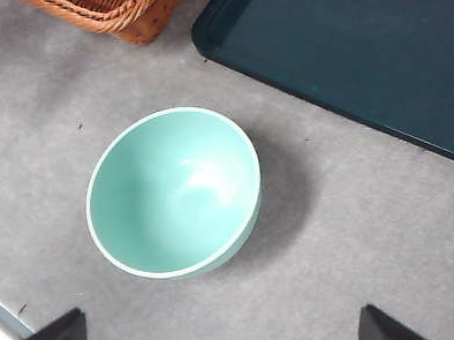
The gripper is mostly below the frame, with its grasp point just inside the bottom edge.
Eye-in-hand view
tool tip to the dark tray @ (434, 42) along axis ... 290 mm
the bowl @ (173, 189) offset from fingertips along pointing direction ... 262 mm
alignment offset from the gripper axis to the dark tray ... right 154 mm, up 41 mm
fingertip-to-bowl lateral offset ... left 37 mm
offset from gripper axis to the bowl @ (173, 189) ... left 37 mm, down 62 mm
